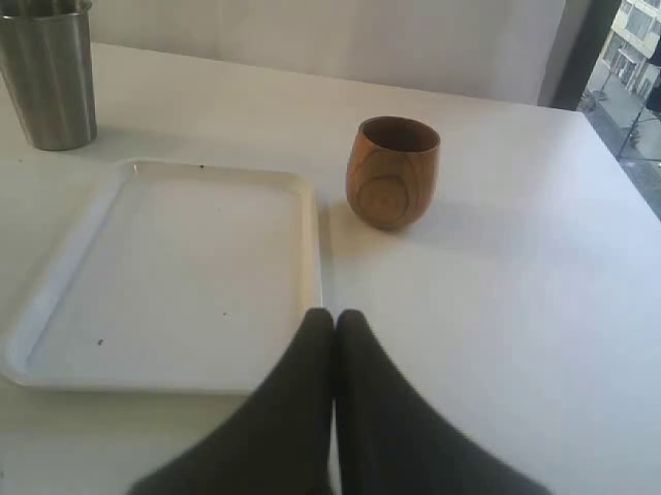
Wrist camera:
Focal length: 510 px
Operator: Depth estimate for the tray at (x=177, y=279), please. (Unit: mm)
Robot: 358 millimetres
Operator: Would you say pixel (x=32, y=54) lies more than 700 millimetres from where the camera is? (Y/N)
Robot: N
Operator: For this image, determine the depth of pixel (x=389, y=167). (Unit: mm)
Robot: 395 millimetres
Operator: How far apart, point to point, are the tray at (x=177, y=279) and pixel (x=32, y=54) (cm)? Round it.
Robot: 23 centimetres
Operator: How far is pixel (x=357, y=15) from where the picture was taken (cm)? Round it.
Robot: 68 centimetres
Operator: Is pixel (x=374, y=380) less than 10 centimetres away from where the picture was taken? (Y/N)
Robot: Y
